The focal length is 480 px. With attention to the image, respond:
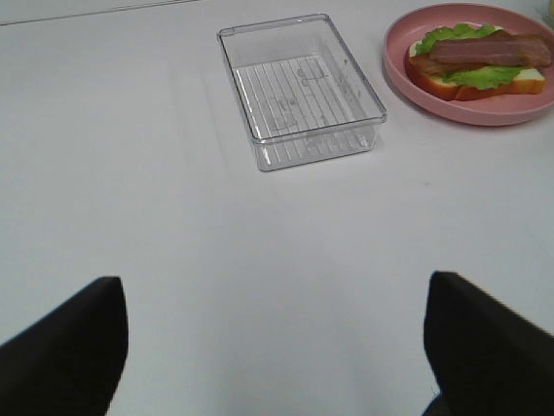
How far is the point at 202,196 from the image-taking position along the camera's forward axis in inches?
17.91

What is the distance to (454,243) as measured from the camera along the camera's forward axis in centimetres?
42.4

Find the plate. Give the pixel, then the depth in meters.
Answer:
(424, 92), 0.508 meters

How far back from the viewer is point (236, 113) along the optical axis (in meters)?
0.526

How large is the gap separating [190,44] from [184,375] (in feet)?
1.364

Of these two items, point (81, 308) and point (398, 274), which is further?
point (398, 274)

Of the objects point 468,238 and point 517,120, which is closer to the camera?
point 468,238

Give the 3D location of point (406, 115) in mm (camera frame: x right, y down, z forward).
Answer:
(142, -102, 525)

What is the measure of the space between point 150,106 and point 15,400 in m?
0.492

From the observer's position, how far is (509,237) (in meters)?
0.427

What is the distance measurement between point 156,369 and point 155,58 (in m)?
0.383

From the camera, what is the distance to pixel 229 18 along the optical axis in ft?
2.104

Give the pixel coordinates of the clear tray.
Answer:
(301,92)

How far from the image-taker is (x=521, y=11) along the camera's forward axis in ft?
2.141

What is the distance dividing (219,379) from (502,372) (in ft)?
0.958

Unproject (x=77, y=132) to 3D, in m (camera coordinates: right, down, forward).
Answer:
(-0.211, -0.081, 0.507)

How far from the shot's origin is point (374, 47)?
601 mm

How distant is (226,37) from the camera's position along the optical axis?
545 millimetres

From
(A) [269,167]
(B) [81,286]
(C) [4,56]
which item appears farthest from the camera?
(C) [4,56]
